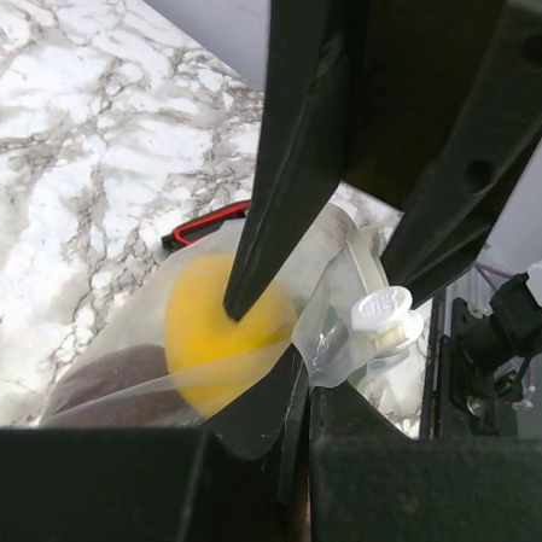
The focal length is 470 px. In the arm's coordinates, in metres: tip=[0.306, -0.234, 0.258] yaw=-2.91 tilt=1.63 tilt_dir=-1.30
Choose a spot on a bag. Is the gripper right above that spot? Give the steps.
Bag: at (326, 327)
Spot straight below the gripper: (311, 355)
Gap right in the picture ~ 0.002 m
Gap up in the picture ~ 0.007 m
Picture right, in the arm's axes = (cos(yaw), sin(yaw)) = (cos(-2.91), sin(-2.91)) = (-0.973, -0.230)
Picture up, in the arm's axes = (-sin(yaw), cos(yaw)) = (0.230, -0.973)
Move = gap right * picture right + gap up * picture up = 0.002 * (-0.973, -0.230) + 0.007 * (0.230, -0.973) = (0.000, -0.007) m
Goal = tip + move = (0.306, -0.234) + (0.000, -0.007) = (0.306, -0.241) m
Distance to move = sqrt(0.000**2 + (-0.007)**2) = 0.007 m
Lined up (within 0.02 m)? 0.007 < 0.02, so yes
